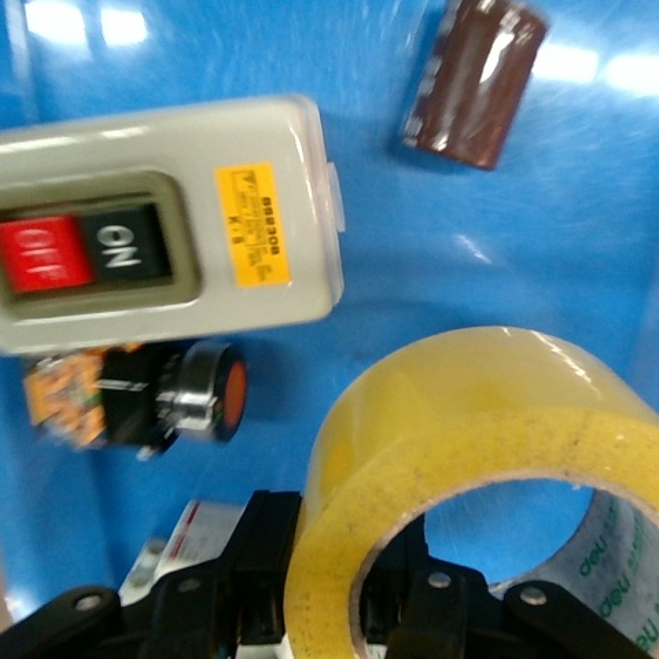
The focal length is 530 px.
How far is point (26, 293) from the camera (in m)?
0.14
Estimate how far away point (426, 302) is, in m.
0.19
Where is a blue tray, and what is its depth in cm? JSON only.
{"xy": [630, 229], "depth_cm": 18.3}
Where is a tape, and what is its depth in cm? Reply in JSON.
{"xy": [466, 411], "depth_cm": 9.8}
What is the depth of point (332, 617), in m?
0.11
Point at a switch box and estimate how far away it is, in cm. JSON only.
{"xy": [183, 223], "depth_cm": 13.1}
